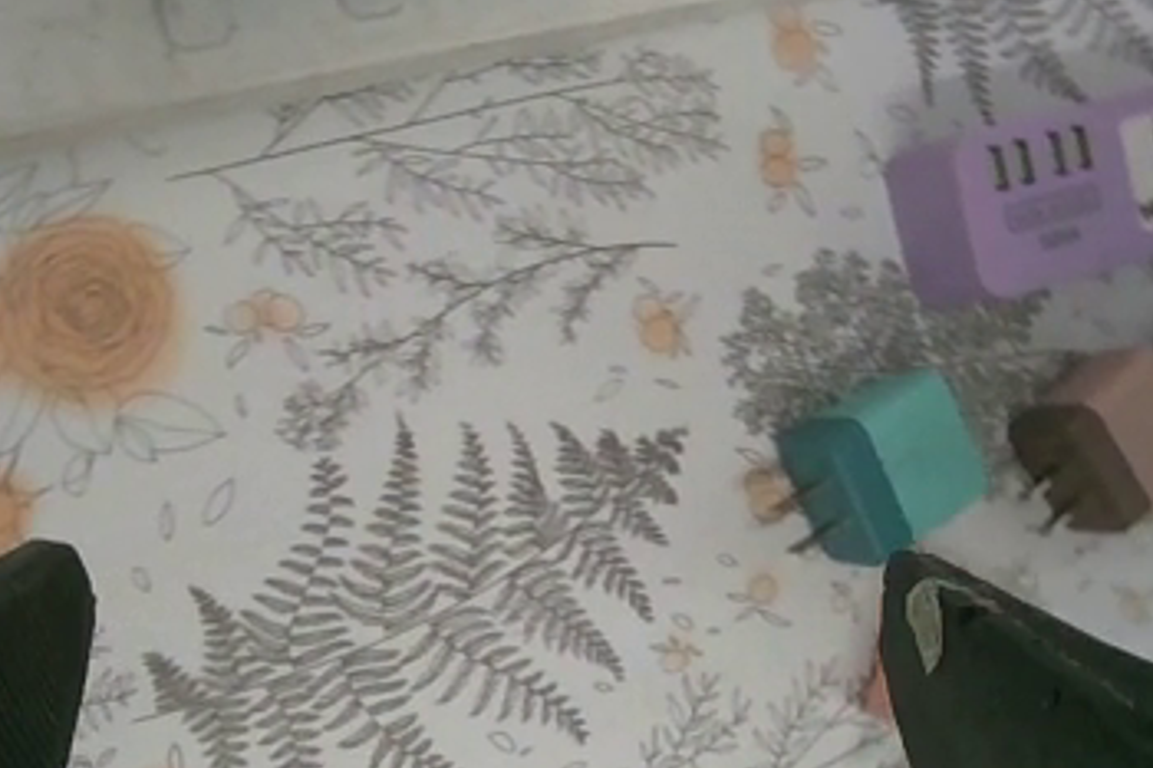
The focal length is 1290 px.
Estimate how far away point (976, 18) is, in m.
0.40
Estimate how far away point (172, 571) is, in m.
0.32
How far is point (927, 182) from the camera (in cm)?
37.0
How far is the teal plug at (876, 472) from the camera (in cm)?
36.3
